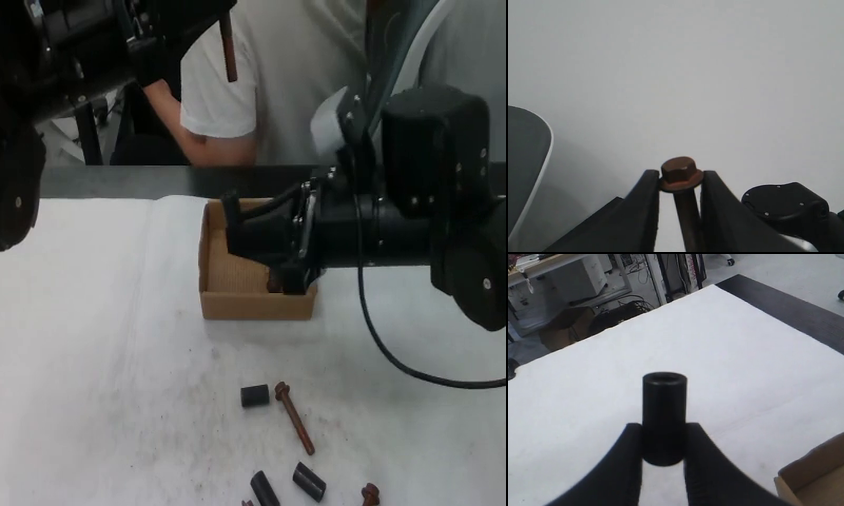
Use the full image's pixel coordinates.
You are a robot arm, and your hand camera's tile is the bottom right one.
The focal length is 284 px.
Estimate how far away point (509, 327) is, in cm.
302.5
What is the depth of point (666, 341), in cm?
55.8
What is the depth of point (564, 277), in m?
3.001
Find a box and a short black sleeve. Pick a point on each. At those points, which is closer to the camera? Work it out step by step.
Box: pixel (820, 477), depth ≈ 28.0 cm
Short black sleeve: pixel (664, 407), depth ≈ 10.4 cm
Depths: 10.4 < 28.0
Closer to the camera: short black sleeve
